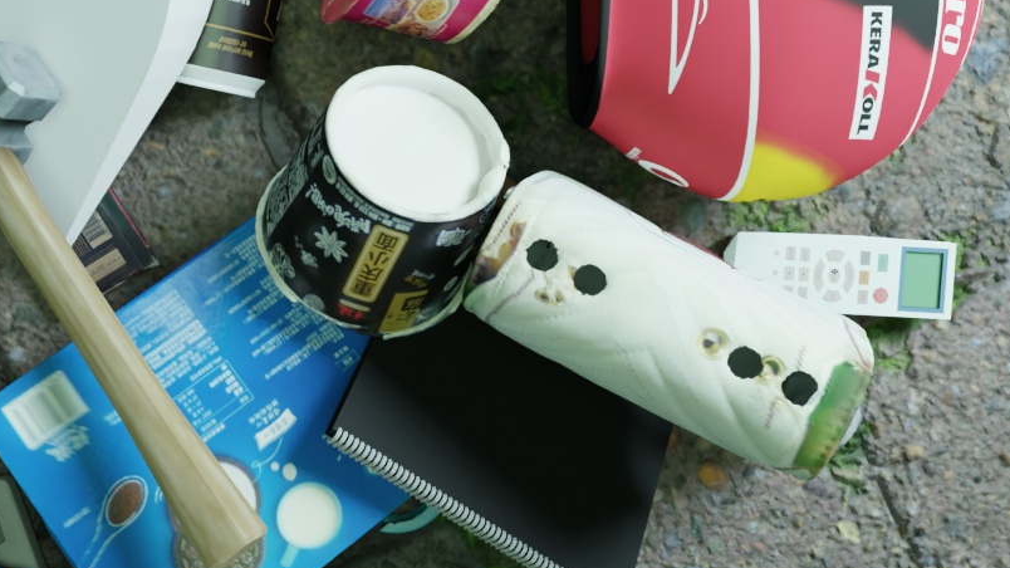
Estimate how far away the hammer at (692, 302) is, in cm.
72.8
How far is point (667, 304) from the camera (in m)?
0.574
